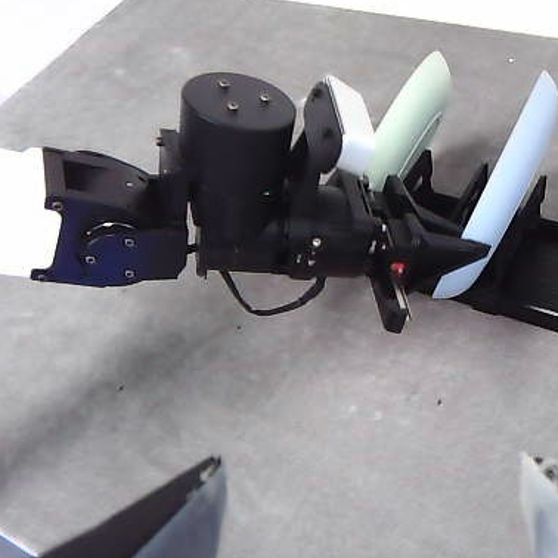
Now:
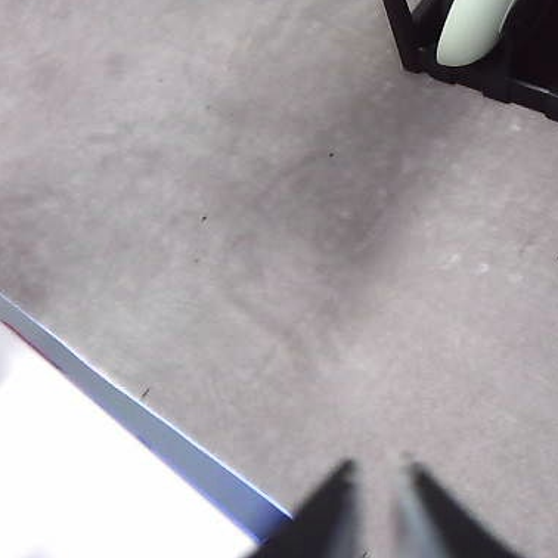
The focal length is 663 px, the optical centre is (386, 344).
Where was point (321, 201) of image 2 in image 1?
[231, 367]
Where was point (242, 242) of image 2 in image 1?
[159, 407]
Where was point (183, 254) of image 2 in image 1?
[102, 422]
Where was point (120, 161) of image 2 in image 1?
[38, 341]
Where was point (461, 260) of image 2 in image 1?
[358, 410]
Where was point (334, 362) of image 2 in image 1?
[250, 510]
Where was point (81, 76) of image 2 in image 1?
out of view
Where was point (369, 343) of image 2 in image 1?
[282, 489]
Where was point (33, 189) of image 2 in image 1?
out of view
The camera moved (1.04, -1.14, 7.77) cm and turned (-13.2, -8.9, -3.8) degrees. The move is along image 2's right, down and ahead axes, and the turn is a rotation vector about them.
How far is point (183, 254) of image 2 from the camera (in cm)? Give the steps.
In image 1: (102, 422)
Lens distortion: small
With the camera's turn undone = (102, 422) rotated by (13.2, 8.9, 3.8) degrees = (218, 254)
Parallax in x = 218 - 183 = 35 px
Pixels from centre = 218 - 386 = -168 px
Depth = (focal length × move right - pixels from centre × move ahead) / parallax = (663 × 1.04 - (-168) × 7.77) / 35 = (689.52 - (-1305.36)) / 35 = 1994.88 / 35 = 57.0 cm
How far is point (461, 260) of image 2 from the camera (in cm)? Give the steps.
In image 1: (358, 410)
Lens distortion: small
With the camera's turn undone = (358, 410) rotated by (13.2, 8.9, 3.8) degrees = (463, 258)
Parallax in x = 463 - 461 = 2 px, too small to triangulate
Depth ≈ 49.4 cm
